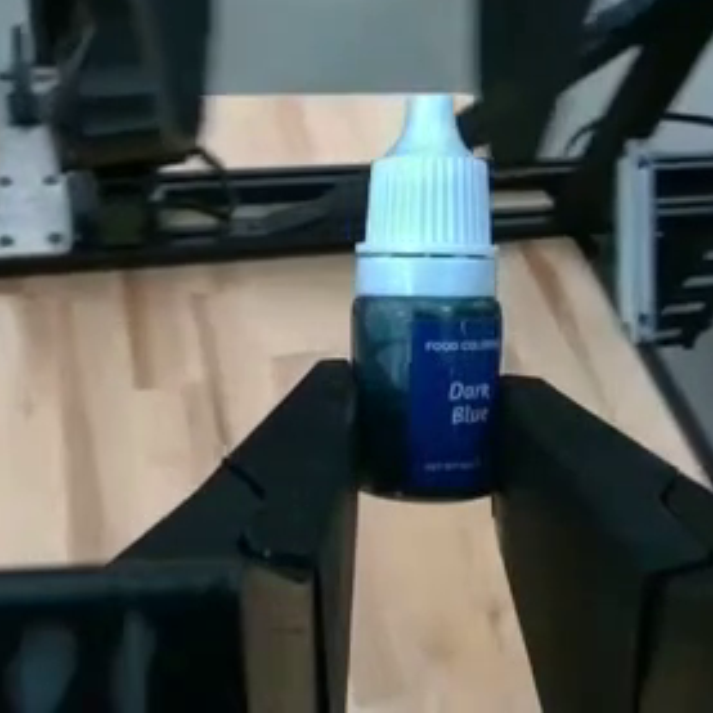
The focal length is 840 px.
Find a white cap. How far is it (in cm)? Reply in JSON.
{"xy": [428, 245], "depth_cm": 9.8}
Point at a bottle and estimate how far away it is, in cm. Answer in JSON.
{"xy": [428, 325], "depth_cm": 9.6}
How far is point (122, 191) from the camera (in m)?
0.54
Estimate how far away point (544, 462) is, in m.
0.09
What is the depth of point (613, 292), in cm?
66.0
